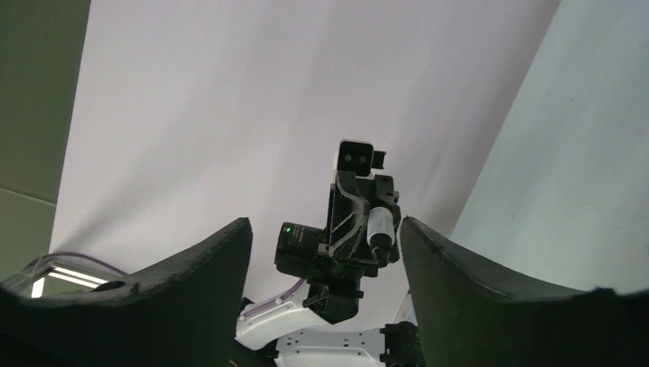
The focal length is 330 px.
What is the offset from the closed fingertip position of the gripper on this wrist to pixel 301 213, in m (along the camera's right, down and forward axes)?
(-0.064, 0.056, 0.687)

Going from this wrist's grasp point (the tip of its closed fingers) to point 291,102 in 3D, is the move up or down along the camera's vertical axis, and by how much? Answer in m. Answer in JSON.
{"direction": "up", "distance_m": 0.209}

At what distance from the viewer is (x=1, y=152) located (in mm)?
1382

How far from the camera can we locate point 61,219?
2.742 feet

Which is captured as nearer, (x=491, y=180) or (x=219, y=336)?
(x=219, y=336)

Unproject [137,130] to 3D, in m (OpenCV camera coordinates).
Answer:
(-0.453, -0.131, 0.780)

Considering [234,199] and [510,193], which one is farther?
[234,199]

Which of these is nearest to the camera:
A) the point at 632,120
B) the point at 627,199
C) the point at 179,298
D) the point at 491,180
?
the point at 179,298

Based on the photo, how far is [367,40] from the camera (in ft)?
2.42

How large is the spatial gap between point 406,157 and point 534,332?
774 millimetres

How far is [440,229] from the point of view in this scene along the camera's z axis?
854 mm

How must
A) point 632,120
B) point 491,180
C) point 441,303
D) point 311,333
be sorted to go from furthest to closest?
point 491,180 > point 311,333 > point 632,120 > point 441,303

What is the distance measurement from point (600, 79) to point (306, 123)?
0.55 m

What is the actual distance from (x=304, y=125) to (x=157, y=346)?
0.74 meters

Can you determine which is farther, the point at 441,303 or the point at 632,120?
the point at 632,120

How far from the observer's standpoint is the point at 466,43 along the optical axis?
74.2cm

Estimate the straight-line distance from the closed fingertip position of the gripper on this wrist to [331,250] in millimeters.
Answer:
176

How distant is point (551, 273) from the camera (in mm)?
468

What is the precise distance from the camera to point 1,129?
1358mm

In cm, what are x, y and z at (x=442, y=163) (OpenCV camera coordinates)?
(28.5, -5.4, 81.1)

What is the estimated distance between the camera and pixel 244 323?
532mm

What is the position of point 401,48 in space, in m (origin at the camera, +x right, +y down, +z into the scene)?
(0.168, -0.309, 0.742)

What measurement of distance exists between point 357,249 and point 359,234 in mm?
24

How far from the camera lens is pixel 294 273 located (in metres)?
0.43

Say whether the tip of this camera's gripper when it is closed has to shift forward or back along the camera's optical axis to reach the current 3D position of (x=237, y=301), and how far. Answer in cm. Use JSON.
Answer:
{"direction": "back", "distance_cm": 2.7}

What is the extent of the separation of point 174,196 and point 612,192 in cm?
85.3

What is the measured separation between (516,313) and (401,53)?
2.531ft
